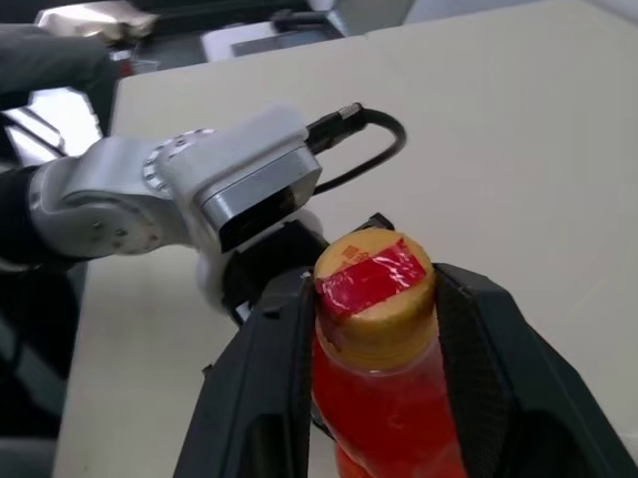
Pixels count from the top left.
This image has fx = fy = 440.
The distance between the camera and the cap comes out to 10 centimeters.
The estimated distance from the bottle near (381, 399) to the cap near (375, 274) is 3 centimeters.
